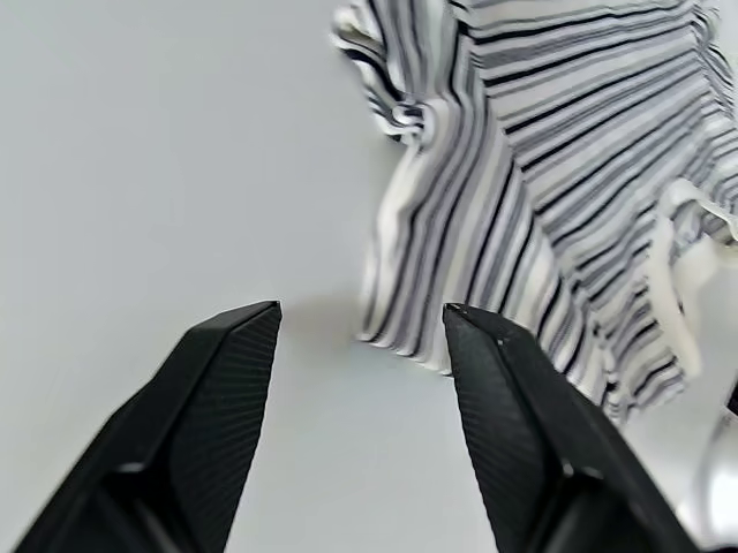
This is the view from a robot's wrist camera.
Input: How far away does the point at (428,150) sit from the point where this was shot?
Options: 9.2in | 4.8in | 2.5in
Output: 4.8in
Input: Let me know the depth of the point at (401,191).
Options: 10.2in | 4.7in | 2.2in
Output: 4.7in
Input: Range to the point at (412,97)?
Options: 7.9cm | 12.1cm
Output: 12.1cm
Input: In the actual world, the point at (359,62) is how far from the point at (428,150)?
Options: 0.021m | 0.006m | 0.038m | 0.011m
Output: 0.038m
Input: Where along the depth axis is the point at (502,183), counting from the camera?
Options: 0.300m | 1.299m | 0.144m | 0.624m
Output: 0.144m
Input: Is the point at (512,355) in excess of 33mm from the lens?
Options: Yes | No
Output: Yes
